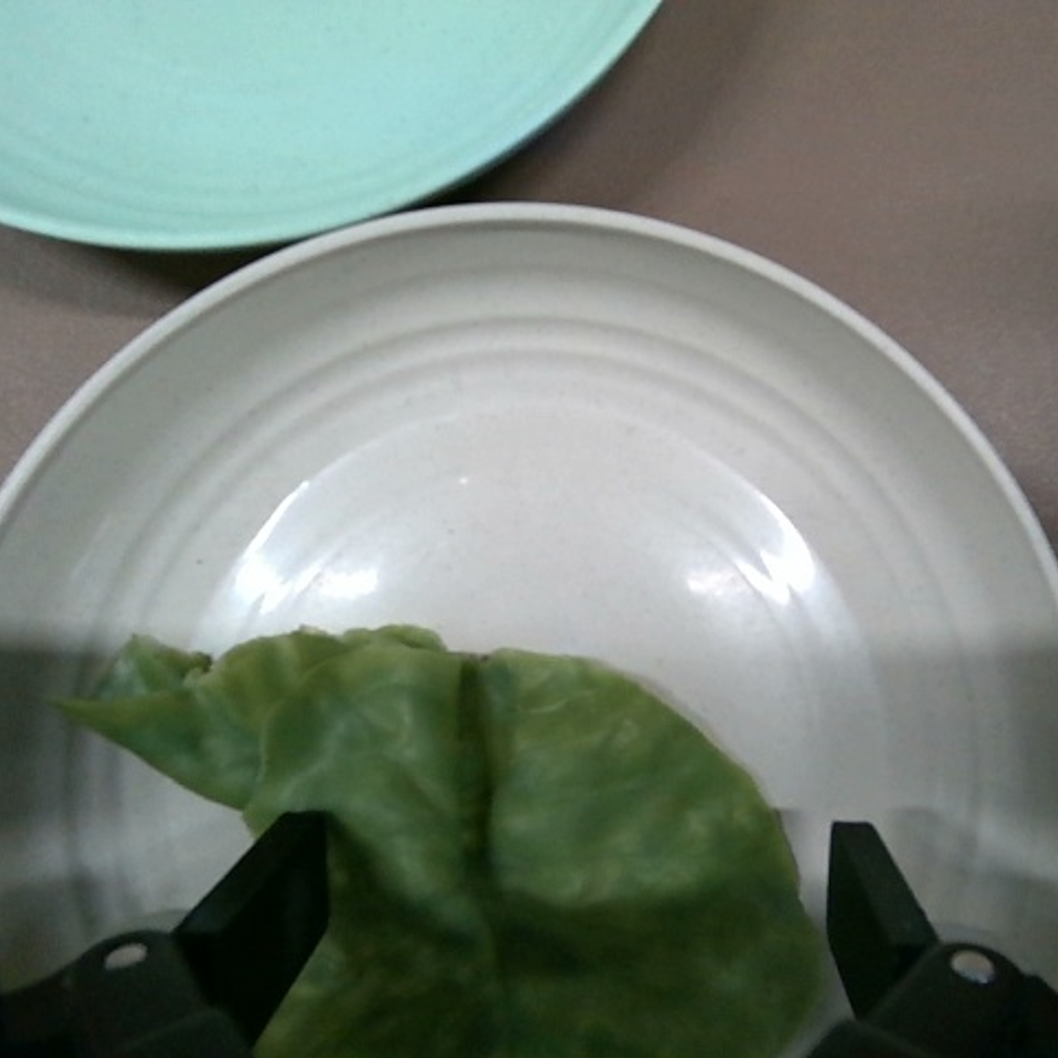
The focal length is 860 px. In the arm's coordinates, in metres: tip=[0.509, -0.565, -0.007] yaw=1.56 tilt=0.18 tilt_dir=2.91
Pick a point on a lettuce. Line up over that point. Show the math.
Lettuce: pixel (565, 880)
Going straight down, the gripper lands at: (579, 861)
Gap right in the image ≈ -0.001 m
Gap up in the image ≈ 0.002 m
Image right, in the arm's axes = (cos(yaw), sin(yaw)) = (cos(1.56), sin(1.56)) = (0.011, 1.000)
Image up, in the arm's axes = (-sin(yaw), cos(yaw)) = (-1.000, 0.011)
Move = gap right × image right + gap up × image up = -0.001 × (0.011, 1.000) + 0.002 × (-1.000, 0.011) = (-0.002, -0.001) m
Target = tip + move = (0.509, -0.565) + (-0.002, -0.001) = (0.507, -0.566) m
Length of the move = √((-0.002)² + (-0.001)²) = 0.002 m
Lined up before moving (within 0.02 m)? 0.002 < 0.02, so yes
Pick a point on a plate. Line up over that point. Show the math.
Plate: pixel (545, 428)
Going straight down, the gripper lands at: (579, 861)
Gap right in the image ≈ -0.005 m
Gap up in the image ≈ 0.083 m
Image right, in the arm's axes = (cos(yaw), sin(yaw)) = (cos(1.56), sin(1.56)) = (0.011, 1.000)
Image up, in the arm's axes = (-sin(yaw), cos(yaw)) = (-1.000, 0.011)
Move = gap right × image right + gap up × image up = -0.005 × (0.011, 1.000) + 0.083 × (-1.000, 0.011) = (-0.083, -0.004) m
Target = tip + move = (0.509, -0.565) + (-0.083, -0.004) = (0.426, -0.569) m
Length of the move = √((-0.083)² + (-0.004)²) = 0.083 m
Lined up before moving (within 0.02 m)? 0.083 ≥ 0.02, so no
